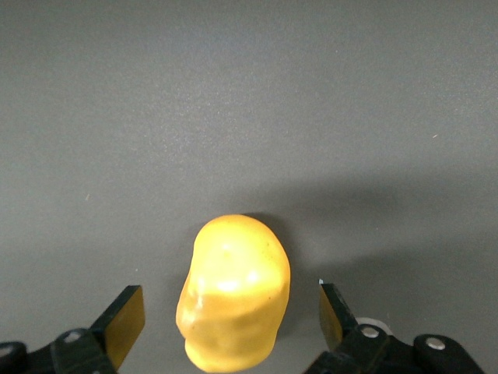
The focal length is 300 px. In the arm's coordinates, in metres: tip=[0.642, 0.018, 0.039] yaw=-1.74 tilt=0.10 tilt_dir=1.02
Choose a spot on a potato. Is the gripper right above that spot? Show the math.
Potato: pixel (234, 301)
Spot straight below the gripper: (232, 304)
Error right in the picture ~ 0.004 m
Error up in the picture ~ 0.009 m
Picture right, in the arm's axes = (cos(yaw), sin(yaw)) = (cos(-1.74), sin(-1.74)) = (-0.168, -0.986)
Picture up, in the arm's axes = (-sin(yaw), cos(yaw)) = (0.986, -0.168)
Move = error right * picture right + error up * picture up = 0.004 * (-0.168, -0.986) + 0.009 * (0.986, -0.168) = (0.008, -0.005) m
Target = tip + move = (0.642, 0.018) + (0.008, -0.005) = (0.650, 0.013) m
Length of the move = sqrt(0.008**2 + (-0.005)**2) = 0.009 m
Lined up (within 0.02 m)? 0.009 < 0.02, so yes
